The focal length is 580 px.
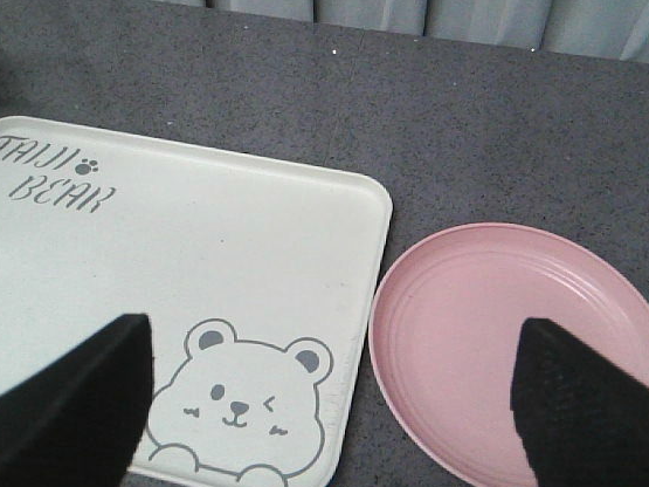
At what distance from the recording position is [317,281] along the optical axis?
442 mm

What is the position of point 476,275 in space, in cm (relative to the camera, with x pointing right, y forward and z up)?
(11.5, 43.8, -2.4)

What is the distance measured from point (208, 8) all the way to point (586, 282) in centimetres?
52.0

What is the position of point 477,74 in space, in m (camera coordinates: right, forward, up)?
(0.164, 0.610, 0.181)

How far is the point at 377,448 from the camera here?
1.220 feet

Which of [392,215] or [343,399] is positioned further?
[392,215]

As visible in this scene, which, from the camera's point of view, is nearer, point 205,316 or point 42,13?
point 205,316

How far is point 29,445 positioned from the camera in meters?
0.08

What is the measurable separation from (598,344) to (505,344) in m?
0.06

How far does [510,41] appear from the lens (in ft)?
2.09

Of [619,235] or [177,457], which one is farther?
[619,235]

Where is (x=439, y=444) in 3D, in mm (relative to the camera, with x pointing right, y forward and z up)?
(69, 357, -121)

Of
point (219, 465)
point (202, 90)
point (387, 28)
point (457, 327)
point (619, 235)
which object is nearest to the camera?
point (219, 465)

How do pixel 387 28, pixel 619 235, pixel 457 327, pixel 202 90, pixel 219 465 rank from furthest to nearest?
pixel 387 28, pixel 202 90, pixel 619 235, pixel 457 327, pixel 219 465

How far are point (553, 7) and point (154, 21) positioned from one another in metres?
0.44

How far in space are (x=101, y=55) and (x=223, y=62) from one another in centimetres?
13.2

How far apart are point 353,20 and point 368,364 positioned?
1.407 ft

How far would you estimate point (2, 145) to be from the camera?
1.740 ft

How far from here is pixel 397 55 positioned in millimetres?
630

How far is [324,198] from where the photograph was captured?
490 mm

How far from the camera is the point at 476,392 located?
0.39 m

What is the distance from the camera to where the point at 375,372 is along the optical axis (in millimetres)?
373

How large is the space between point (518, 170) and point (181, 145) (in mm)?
304
